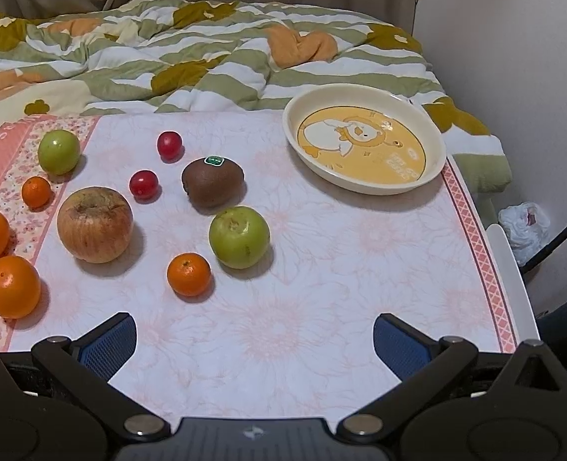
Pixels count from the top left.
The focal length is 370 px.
What's the depth of the spot at (420,47) in this frame? Give it in centimetres.
113.3 centimetres.
whether the spot at (92,45) is farther from the viewer than the spot at (491,305)
Yes or no?
Yes.
How far does the spot at (550,376) lie from the point of view of this shot? Give it in centimetres.
6.6 centimetres.
For this image, is the camera closer to the spot at (414,242) or not, when compared with the spot at (47,372)? Yes or no?
No.
How far from the spot at (92,45) is the spot at (414,242)? Give it in centimetres.
103.2 centimetres.
